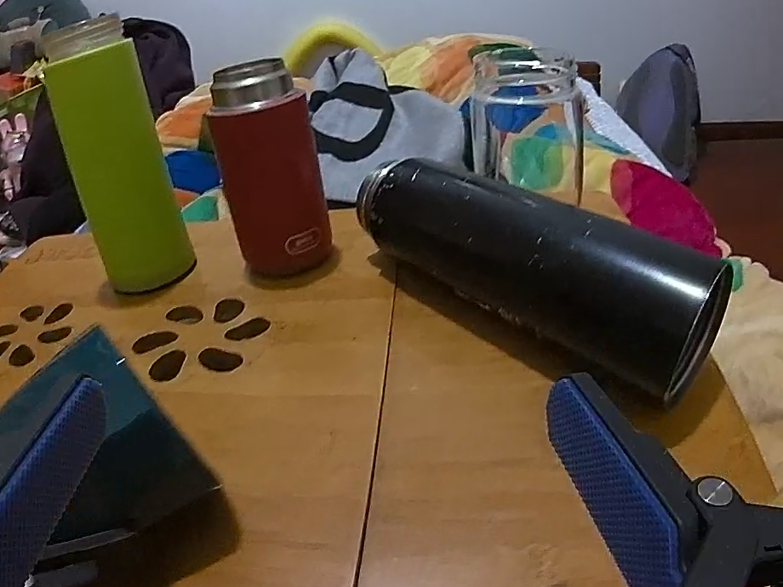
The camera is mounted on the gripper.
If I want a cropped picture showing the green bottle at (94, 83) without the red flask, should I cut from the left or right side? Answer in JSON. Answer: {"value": "right"}
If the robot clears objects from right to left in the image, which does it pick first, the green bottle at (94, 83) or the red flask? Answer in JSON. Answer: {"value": "the red flask"}
